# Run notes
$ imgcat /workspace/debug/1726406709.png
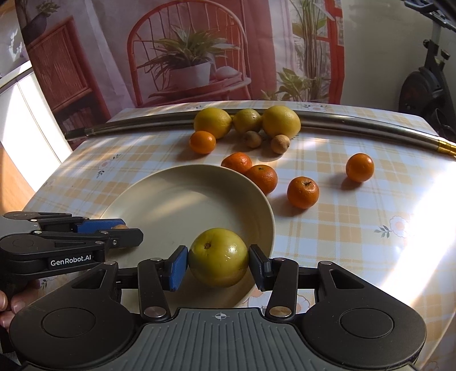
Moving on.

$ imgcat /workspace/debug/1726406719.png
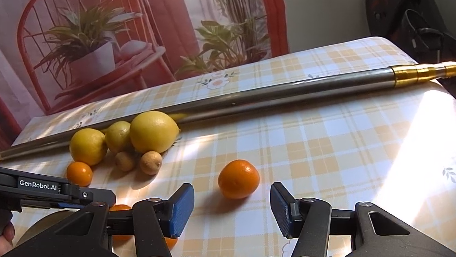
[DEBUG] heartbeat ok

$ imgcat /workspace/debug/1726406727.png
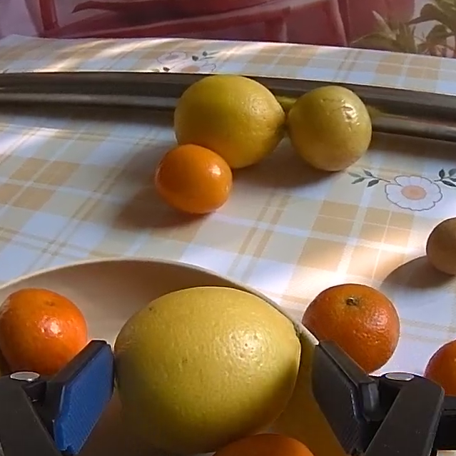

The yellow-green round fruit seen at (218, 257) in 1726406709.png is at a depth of 122 millimetres.
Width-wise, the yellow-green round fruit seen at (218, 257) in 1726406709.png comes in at 37 millimetres.
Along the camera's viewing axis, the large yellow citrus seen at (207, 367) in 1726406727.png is 122 millimetres out.
